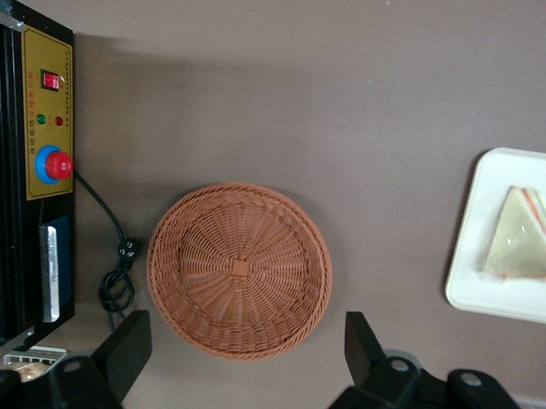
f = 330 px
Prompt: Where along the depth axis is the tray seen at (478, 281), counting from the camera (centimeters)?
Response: Approximately 54.2 cm.

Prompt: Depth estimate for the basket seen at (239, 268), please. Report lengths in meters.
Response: It's roughly 0.555 m from the lens.

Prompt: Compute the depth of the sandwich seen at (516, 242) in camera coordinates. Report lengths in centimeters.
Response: Close to 52.6 cm.

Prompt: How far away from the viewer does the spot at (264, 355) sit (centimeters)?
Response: That's 53.5 cm.

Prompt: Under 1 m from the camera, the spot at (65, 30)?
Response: Yep.

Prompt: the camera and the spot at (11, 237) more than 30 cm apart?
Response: Yep.

